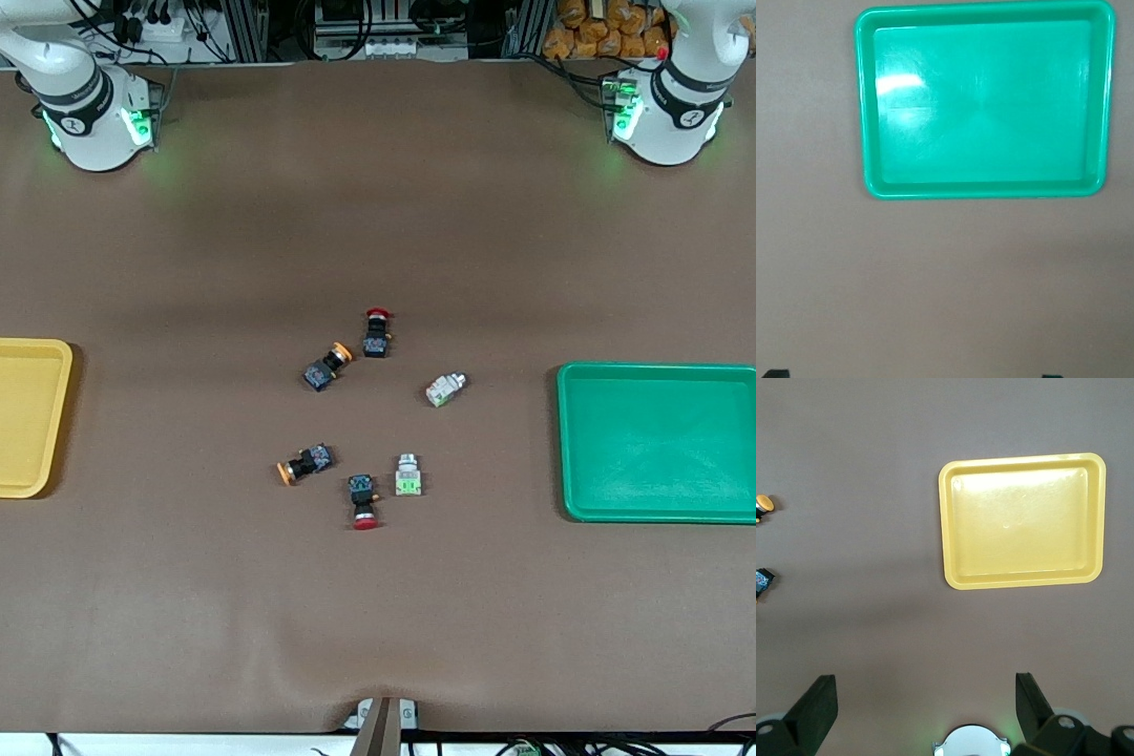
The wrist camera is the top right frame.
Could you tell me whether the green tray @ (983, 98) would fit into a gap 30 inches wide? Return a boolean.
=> True
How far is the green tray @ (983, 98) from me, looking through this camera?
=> 23.2 inches.
